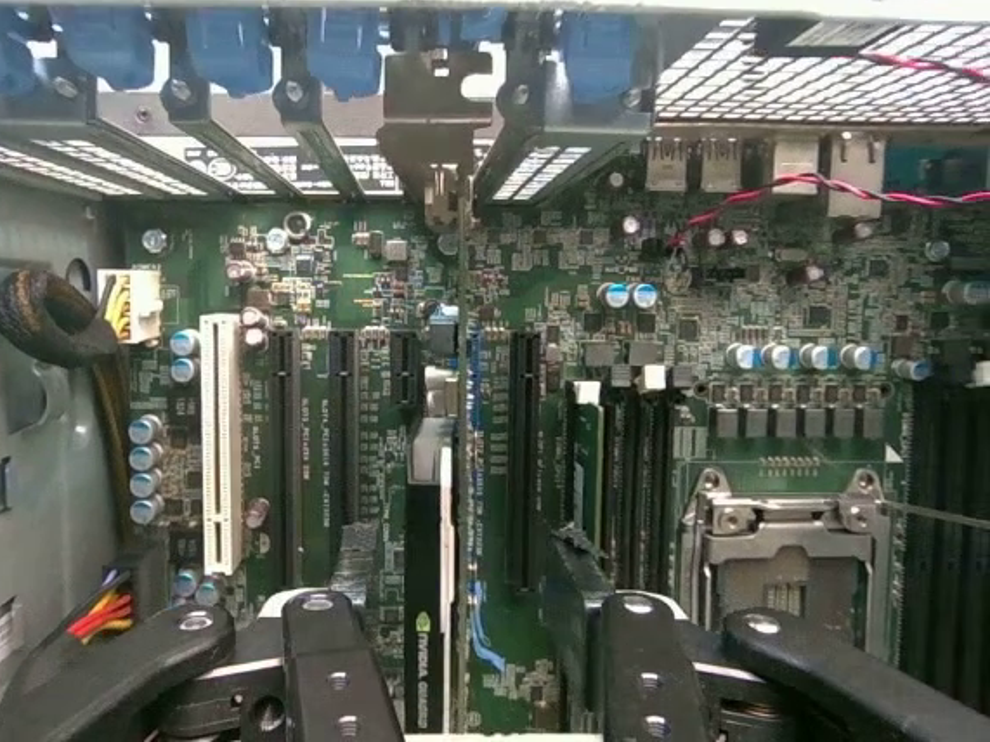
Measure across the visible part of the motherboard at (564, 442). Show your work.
Real size ≈ 27.1 cm
Edges: (132, 457), (910, 431)
Size in pixels = sqrt((910 - 132)^2 + (457 - 431)^2) = 778 px
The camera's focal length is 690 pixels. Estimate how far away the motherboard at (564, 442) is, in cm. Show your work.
Distance = focal length * real size / size in pixels = 690 * 27.1 / 778 = 24.0 cm
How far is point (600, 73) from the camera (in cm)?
11.4
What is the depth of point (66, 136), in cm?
13.1
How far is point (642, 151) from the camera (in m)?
0.220
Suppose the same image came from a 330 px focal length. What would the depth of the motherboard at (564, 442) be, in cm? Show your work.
Distance = focal length * real size / size in pixels = 330 * 27.1 / 778 = 11.5 cm
